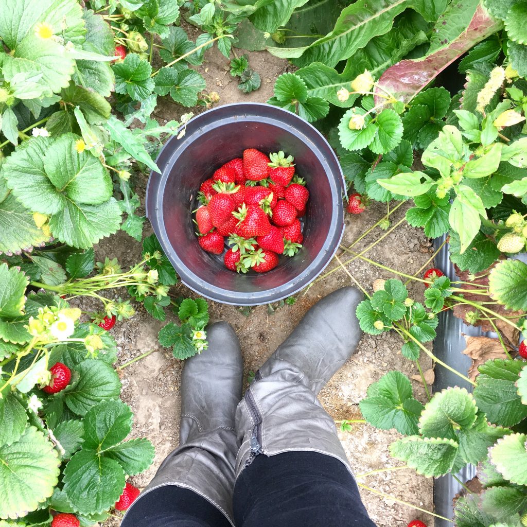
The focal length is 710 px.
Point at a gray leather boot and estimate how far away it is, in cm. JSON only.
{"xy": [299, 385], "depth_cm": 103.3}
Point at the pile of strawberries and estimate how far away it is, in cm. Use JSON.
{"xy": [252, 211], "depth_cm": 96.6}
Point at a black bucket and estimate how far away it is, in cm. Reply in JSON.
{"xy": [207, 158], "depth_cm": 99.3}
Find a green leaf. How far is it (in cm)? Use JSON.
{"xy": [425, 454], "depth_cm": 84.1}
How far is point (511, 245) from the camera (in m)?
0.82
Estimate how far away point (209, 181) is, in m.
1.01
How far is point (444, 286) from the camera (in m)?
1.00
